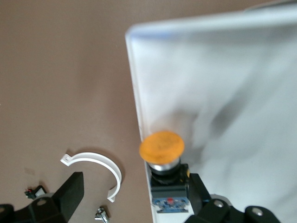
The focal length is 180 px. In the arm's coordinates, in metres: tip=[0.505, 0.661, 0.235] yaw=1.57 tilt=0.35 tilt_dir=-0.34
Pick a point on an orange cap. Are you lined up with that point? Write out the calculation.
Orange cap: pixel (162, 147)
Spot straight below the gripper: (157, 91)
Offset right in the picture ≈ 0.021 m
Offset up in the picture ≈ 0.031 m, after correcting for the viewing angle (in raw pixels, the point is below the landing spot)
Picture right, in the arm's axes = (cos(yaw), sin(yaw)) = (cos(1.57), sin(1.57)) = (0.001, 1.000)
Picture up, in the arm's axes = (-sin(yaw), cos(yaw)) = (-1.000, 0.001)
Move = offset right × picture right + offset up × picture up = 0.021 × (0.001, 1.000) + 0.031 × (-1.000, 0.001) = (-0.031, 0.021) m
Target = tip + move = (0.505, 0.661) + (-0.031, 0.021) = (0.474, 0.682) m
Distance to move = √((-0.031)² + 0.021²) = 0.037 m
Lined up (within 0.02 m)? 0.037 ≥ 0.02, so no
